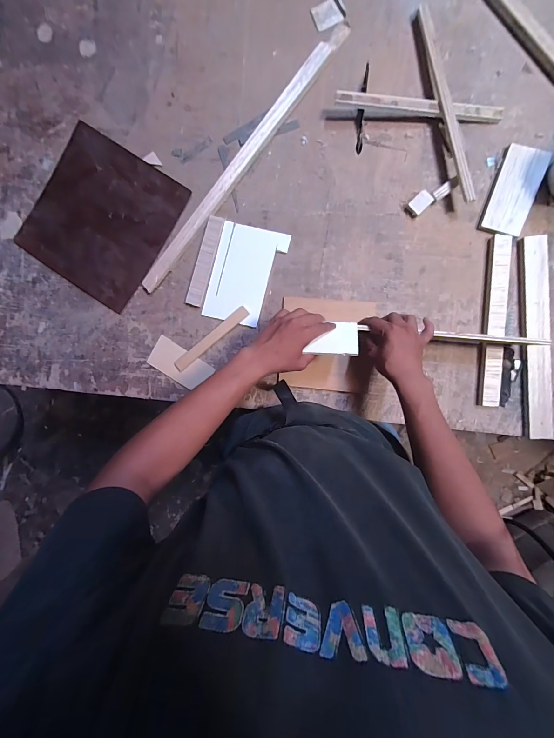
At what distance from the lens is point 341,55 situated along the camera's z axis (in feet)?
1.94

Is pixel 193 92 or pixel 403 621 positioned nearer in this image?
pixel 403 621

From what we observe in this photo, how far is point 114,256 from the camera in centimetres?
67.1

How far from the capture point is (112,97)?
669 mm

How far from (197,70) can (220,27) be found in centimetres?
9.8

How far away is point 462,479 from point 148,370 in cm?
61.5

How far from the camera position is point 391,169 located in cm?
61.7

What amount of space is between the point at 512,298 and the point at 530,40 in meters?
0.47

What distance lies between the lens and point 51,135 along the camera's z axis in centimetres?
68.6

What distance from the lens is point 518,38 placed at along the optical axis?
1.888 feet

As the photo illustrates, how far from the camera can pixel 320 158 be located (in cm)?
62.6

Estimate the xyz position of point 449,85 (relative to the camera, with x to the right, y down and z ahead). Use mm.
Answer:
(337, -556, 602)

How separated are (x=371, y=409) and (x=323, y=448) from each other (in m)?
0.33

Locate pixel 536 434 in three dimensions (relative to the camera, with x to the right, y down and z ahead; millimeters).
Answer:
(507, 128, 600)

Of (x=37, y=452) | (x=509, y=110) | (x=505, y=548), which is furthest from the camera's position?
(x=37, y=452)

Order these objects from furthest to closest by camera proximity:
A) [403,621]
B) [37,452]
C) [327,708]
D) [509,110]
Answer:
[37,452] > [509,110] > [403,621] > [327,708]

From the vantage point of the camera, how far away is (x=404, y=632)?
168 millimetres

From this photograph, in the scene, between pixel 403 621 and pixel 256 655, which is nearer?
pixel 256 655

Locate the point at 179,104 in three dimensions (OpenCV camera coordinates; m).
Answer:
(-0.204, -0.556, 0.647)

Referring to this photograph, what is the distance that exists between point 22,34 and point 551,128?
1.13m

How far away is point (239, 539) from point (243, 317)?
0.49 meters

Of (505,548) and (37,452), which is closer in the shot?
(505,548)

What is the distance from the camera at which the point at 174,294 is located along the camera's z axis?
2.207 ft
